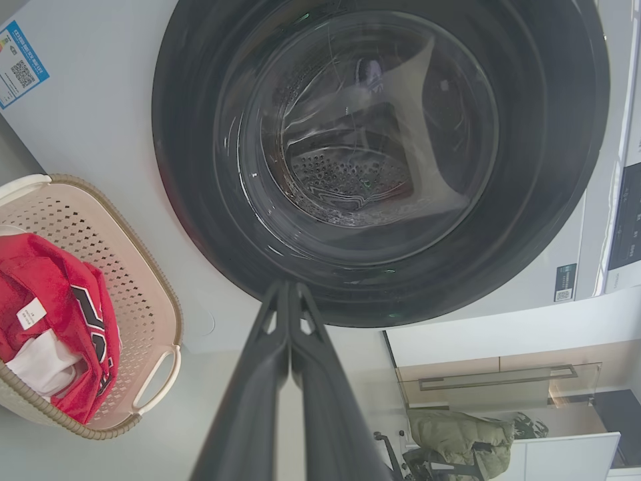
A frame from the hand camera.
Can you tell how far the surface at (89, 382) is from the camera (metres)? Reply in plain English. From the viewpoint of this photo, the surface at (89, 382) is 0.318 metres away.
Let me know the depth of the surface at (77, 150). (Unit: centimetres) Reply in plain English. The surface at (77, 150) lies at roughly 38.1 centimetres from the camera.
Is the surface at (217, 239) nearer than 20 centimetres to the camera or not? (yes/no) No
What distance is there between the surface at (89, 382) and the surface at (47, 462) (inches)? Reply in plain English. Going straight from the surface at (89, 382) to the surface at (47, 462) covers 7.3 inches.
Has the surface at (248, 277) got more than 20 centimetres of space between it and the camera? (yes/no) Yes
